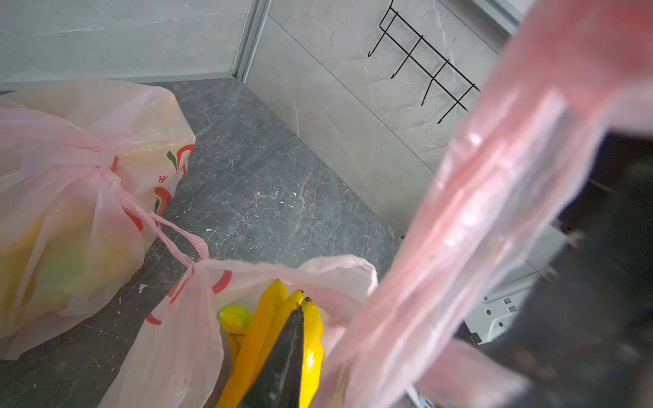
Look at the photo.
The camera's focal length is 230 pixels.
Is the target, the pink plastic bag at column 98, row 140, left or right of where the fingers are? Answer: For the pink plastic bag at column 98, row 140, it's left.
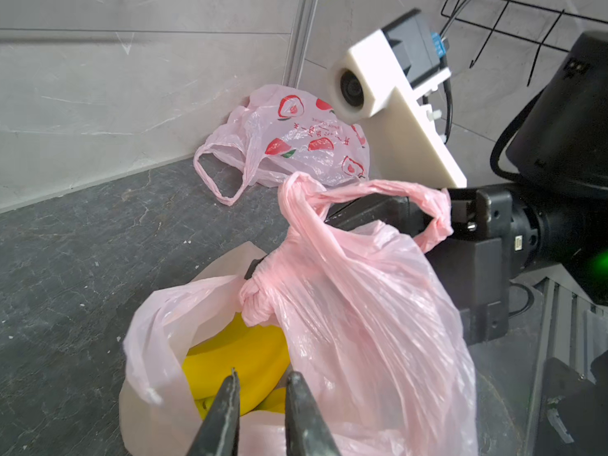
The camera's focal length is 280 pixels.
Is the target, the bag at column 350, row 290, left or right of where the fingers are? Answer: For the bag at column 350, row 290, it's right.
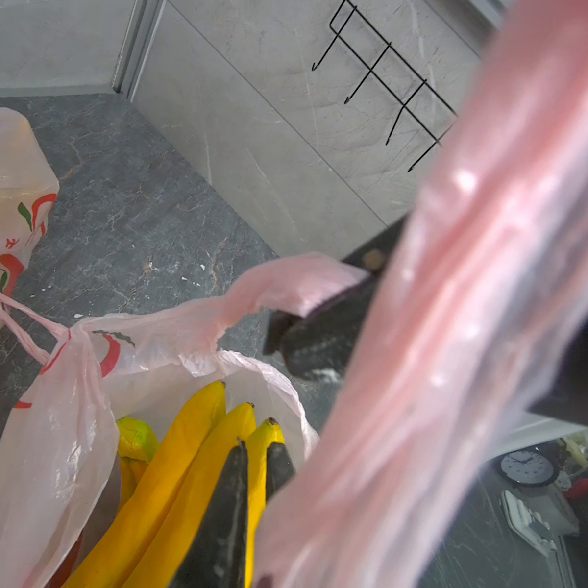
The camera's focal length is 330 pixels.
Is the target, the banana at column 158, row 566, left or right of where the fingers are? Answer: For the banana at column 158, row 566, it's left.
